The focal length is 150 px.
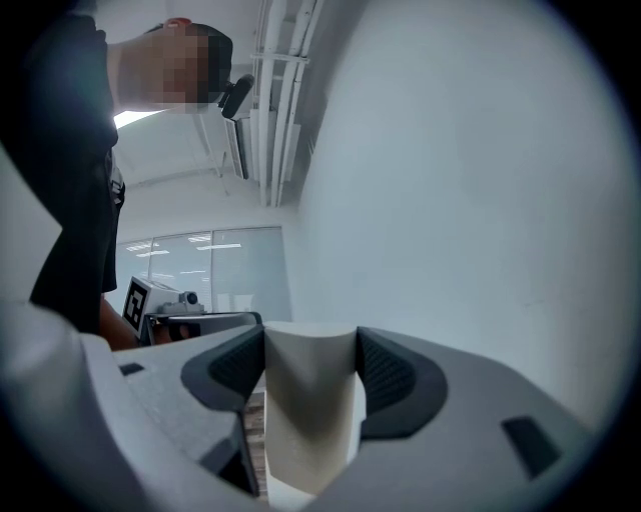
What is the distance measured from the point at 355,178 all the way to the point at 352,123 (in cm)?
36.1

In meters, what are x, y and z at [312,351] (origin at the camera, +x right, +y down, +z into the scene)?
(-0.004, 0.053, 0.074)

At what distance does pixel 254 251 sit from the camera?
208.0 cm

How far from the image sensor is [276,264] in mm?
2120

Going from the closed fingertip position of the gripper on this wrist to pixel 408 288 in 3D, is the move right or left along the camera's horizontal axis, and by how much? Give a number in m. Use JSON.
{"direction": "right", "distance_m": 0.367}

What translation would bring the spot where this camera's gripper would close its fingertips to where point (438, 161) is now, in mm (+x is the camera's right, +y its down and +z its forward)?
(383, -352, 255)

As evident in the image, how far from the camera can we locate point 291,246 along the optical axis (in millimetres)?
2246

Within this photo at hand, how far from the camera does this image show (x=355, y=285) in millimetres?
958

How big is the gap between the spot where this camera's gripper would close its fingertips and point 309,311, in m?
2.056

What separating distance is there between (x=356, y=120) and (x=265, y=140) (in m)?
1.034

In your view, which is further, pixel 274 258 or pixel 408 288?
pixel 274 258

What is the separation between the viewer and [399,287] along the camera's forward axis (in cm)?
60.5

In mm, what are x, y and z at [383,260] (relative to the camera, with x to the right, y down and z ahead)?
(304, 26, 694)

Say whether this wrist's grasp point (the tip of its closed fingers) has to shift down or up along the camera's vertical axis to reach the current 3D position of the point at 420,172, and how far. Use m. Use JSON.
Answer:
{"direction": "up", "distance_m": 0.344}

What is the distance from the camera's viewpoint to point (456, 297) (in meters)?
0.367

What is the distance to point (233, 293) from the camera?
6.041ft

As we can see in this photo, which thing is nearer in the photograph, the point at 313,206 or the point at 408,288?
the point at 408,288

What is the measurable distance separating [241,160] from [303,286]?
184.0 cm

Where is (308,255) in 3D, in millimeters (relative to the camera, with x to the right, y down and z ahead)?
(-144, 5, 1986)

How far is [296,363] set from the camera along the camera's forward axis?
7.4cm

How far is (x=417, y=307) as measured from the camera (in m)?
0.515

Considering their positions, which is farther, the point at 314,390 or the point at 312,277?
the point at 312,277

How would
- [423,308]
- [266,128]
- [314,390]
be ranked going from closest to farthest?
1. [314,390]
2. [423,308]
3. [266,128]

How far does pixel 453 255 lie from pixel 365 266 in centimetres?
49.2

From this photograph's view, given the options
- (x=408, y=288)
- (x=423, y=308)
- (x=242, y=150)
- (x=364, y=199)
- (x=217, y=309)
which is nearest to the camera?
(x=423, y=308)

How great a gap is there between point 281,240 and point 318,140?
1439 mm

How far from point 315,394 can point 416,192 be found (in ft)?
2.025
